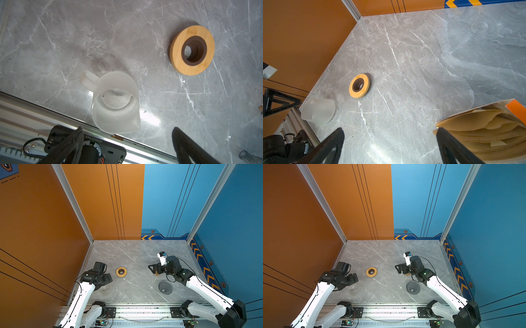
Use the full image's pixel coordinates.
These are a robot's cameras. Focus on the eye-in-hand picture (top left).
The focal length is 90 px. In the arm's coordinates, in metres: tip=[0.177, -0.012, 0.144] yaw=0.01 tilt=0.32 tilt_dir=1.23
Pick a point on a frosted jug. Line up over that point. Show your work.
Frosted jug: at (115, 102)
Where the gripper would land: (120, 92)
Gap right in the picture ≈ -0.014 m
Gap up in the picture ≈ -0.024 m
Picture right, in the arm's axes = (cos(yaw), sin(yaw)) = (cos(0.01), sin(0.01)) = (1.000, 0.010)
Picture up, in the arm's axes = (-sin(yaw), cos(yaw)) = (-0.010, 1.000)
Move = gap right * picture right + gap up * picture up = -0.014 * (1.000, 0.010) + (-0.024) * (-0.010, 1.000) = (-0.014, -0.024) m
Goal = tip + move = (0.177, -0.012) + (-0.014, -0.024) = (0.163, -0.036) m
Length of the move = sqrt((-0.014)^2 + (-0.024)^2) = 0.028 m
Already lined up (within 0.02 m)? 0.028 >= 0.02, so no
